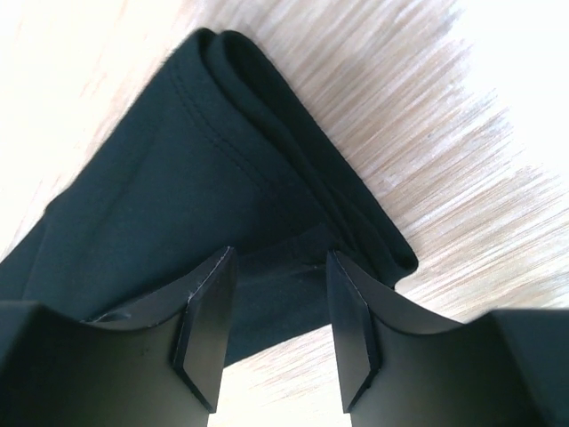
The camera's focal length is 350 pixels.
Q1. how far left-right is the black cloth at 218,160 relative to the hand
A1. 28 millimeters left

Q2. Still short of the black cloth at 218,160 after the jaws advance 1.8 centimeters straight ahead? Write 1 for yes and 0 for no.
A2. 1

